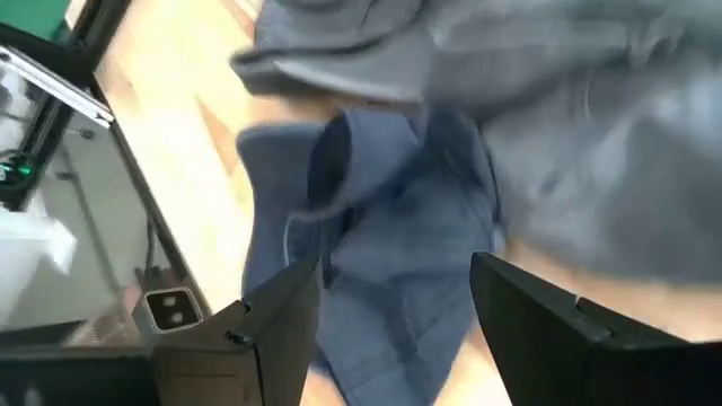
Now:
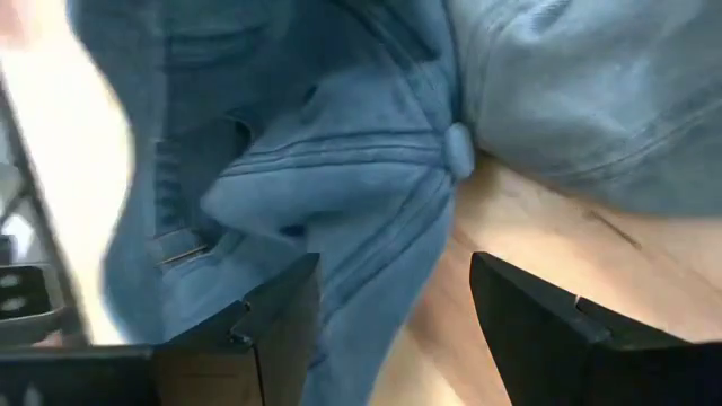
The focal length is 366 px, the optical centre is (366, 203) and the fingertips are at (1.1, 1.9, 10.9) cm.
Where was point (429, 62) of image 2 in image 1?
[481, 191]
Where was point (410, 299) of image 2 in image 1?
[470, 325]
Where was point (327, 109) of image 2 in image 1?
[418, 209]
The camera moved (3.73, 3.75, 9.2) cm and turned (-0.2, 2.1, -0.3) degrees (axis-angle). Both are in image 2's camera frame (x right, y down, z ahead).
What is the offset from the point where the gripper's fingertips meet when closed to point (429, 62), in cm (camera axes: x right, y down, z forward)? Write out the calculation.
Same point in image 1: (481, 191)
Lens distortion: small
Without the rotation = (481, 191) rotated by (0.2, -2.1, 0.3) degrees = (466, 190)
Shift in y = 190 - 62 = 128 px
Pixels from centre = 190 - 203 = -13 px
Depth = (focal length * move down - pixels from centre * move ahead) / shift = (366 * 3.75 - (-13) * 9.2) / 128 = (1372.5 - (-119.6)) / 128 = 1492.1 / 128 = 11.7 cm
Right of the camera = (x - centre x) * depth / focal length = (429 - 366) * 11.7 / 366 = 2.0 cm
Down from the camera = (y - centre y) * depth / focal length = (62 - 203) * 11.7 / 366 = -4.5 cm
From the fingertips = (right, down, depth) - fingertips = (2.0, -4.5, 11.7) - (1.1, 1.9, 10.9) = (0.9, -6.4, 0.8) cm
Between the fingers? no
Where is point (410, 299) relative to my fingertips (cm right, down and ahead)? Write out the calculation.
Same point in image 1: (470, 325)
Lens distortion: small
Without the rotation = (470, 325) rotated by (0.2, -2.1, 0.3) degrees = (455, 323)
Shift in x = 455 - 410 = 45 px
Pixels from centre = 455 - 366 = 89 px
Depth = (focal length * move right - pixels from centre * move ahead) / shift = (366 * 3.73 - 89 * 9.2) / 45 = (1365.18 - 818.8) / 45 = 546.38 / 45 = 12.1 cm
Right of the camera = (x - centre x) * depth / focal length = (410 - 366) * 12.1 / 366 = 1.5 cm
Down from the camera = (y - centre y) * depth / focal length = (299 - 203) * 12.1 / 366 = 3.2 cm
From the fingertips = (right, down, depth) - fingertips = (1.5, 3.2, 12.1) - (1.1, 1.9, 10.9) = (0.4, 1.3, 1.2) cm
Between the fingers? maybe
